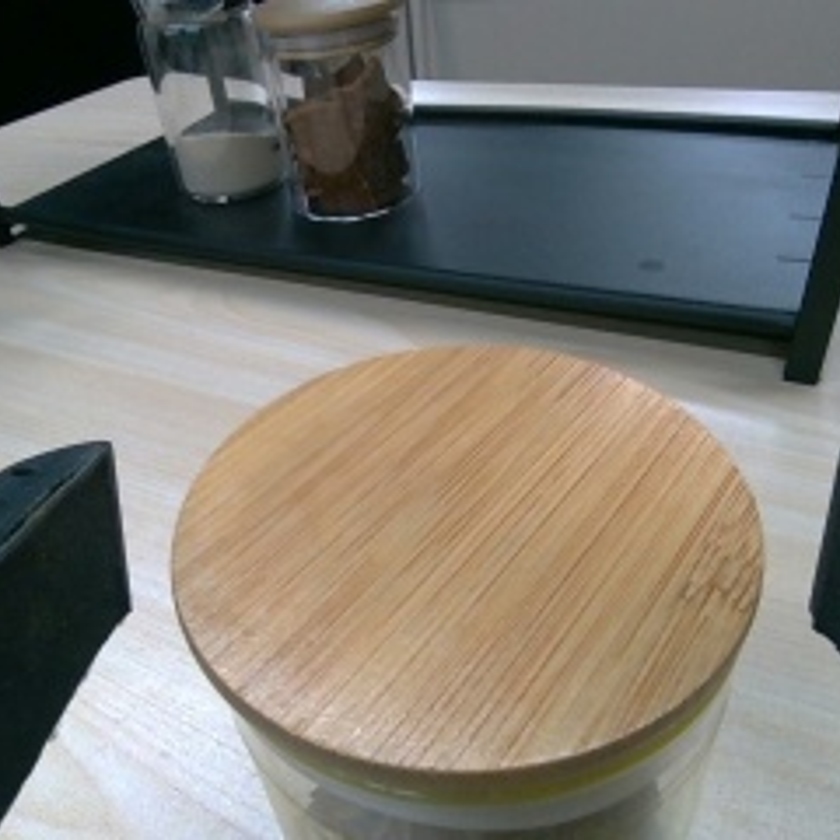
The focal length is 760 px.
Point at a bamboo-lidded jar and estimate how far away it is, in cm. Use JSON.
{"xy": [467, 540], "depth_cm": 8.5}
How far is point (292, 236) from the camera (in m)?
0.348
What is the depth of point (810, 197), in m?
0.318
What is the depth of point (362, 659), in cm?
7.4
